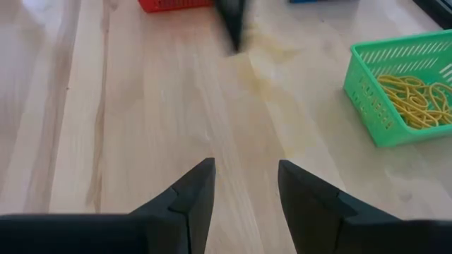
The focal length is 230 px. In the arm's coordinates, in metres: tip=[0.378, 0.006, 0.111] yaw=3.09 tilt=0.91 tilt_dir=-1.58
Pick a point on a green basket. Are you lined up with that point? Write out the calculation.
Green basket: pixel (414, 56)
Spot straight below the gripper: (244, 215)
Error right in the picture ~ 0.206 m
Error up in the picture ~ 0.171 m
Picture right, in the arm's axes = (cos(yaw), sin(yaw)) = (cos(3.09), sin(3.09)) = (-0.999, 0.052)
Picture up, in the arm's axes = (-sin(yaw), cos(yaw)) = (-0.052, -0.999)
Move = error right * picture right + error up * picture up = 0.206 * (-0.999, 0.052) + 0.171 * (-0.052, -0.999) = (-0.215, -0.160) m
New position = tip + move = (0.378, 0.006) + (-0.215, -0.160) = (0.163, -0.154) m
Distance to move = sqrt((-0.215)**2 + (-0.160)**2) = 0.268 m
Lined up (within 0.02 m)? 0.268 >= 0.02, so no
